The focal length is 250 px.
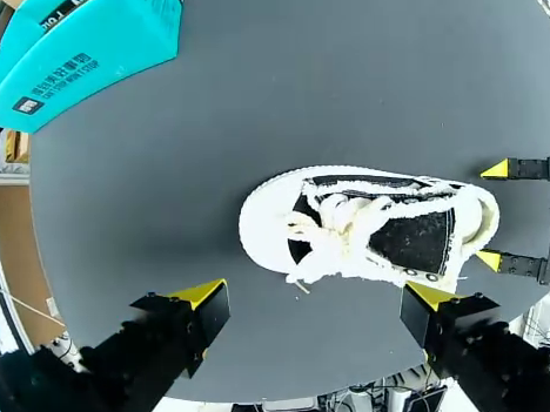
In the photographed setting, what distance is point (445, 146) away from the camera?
22.7 centimetres

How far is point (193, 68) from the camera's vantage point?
24.4 centimetres

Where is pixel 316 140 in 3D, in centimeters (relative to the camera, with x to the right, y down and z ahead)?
(4.1, -6.6, 23.9)

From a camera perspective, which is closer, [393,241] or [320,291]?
[393,241]

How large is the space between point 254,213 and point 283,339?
157 millimetres

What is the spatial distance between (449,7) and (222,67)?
1.126 ft

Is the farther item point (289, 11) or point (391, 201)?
point (289, 11)

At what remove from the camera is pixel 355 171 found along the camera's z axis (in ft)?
0.717

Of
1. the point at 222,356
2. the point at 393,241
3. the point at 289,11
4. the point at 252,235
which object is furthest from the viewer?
the point at 222,356

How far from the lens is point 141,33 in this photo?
180mm

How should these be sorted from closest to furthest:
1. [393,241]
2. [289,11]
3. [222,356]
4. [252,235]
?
[393,241]
[252,235]
[289,11]
[222,356]

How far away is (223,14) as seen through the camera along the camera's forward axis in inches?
9.32

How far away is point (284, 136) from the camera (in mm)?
241

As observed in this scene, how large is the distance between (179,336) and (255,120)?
215 millimetres

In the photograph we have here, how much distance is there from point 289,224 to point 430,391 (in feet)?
3.637

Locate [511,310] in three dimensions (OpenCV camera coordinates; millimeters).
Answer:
(365, 178, 231)

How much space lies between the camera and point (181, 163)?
0.825 ft

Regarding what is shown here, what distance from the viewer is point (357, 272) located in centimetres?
16.1

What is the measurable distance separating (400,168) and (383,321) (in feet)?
0.579

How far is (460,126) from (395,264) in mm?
202

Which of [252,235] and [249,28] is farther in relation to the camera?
[249,28]

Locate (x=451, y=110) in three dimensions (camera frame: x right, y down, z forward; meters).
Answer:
(0.205, -0.114, 0.223)

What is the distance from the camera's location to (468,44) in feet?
0.694
